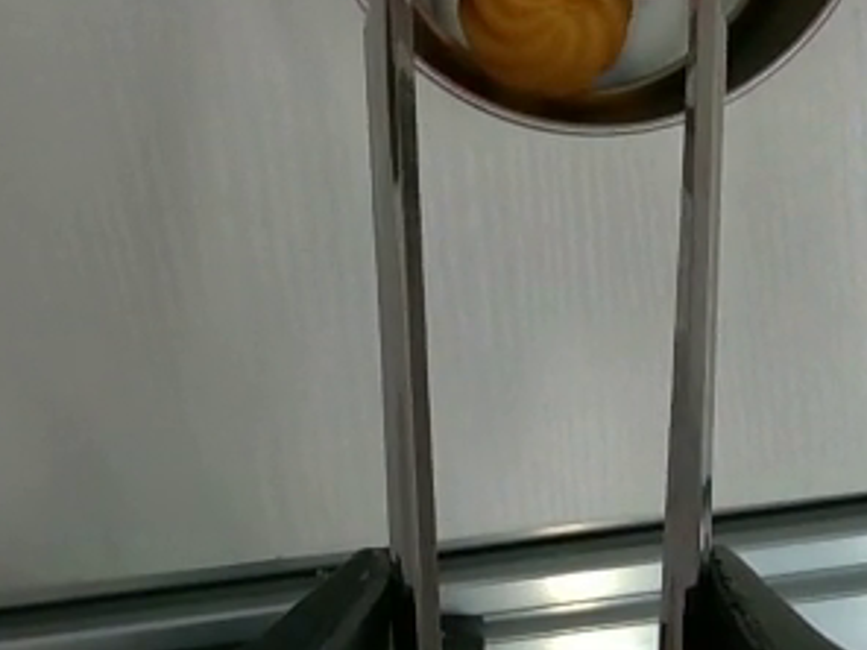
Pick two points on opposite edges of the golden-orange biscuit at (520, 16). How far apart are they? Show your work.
True size ≈ 4.1 cm
Edges: (458, 4), (624, 38)
Size in the image = √((624 − 458)² + (38 − 4)²) = 169 px
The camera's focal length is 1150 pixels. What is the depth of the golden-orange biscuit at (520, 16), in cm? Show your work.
Depth = focal length × true size / size in the image = 1150 × 4.1 / 169 = 27.9 cm
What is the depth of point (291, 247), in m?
0.30
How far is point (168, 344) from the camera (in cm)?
30.8
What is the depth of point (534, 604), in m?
0.33
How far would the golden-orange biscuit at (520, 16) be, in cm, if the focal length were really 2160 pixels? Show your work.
Depth = focal length × true size / size in the image = 2160 × 4.1 / 169 = 52.4 cm
